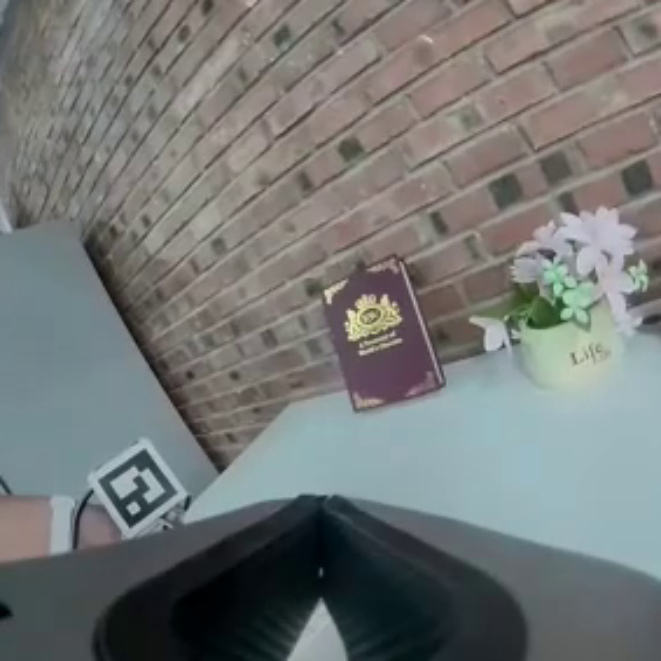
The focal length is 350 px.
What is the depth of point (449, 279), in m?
0.55
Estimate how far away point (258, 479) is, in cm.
55.8
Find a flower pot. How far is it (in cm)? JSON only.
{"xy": [566, 356], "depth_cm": 35.0}
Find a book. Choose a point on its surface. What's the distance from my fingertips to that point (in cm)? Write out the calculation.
Where the fingertips would meet: at (296, 484), depth: about 10.7 cm
Book: at (374, 318), depth: about 55.9 cm
Forward = object depth - fingertip depth = 55.9 - 10.7 = 45.2 cm
Right of the fingertips: about 9.7 cm
Down from the fingertips: about -5.3 cm
Distance = sqrt(forward^2 + right^2 + down^2) = sqrt(45.2^2 + 9.7^2 + (-5.3)^2) = 46.5 cm
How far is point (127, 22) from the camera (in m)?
0.63
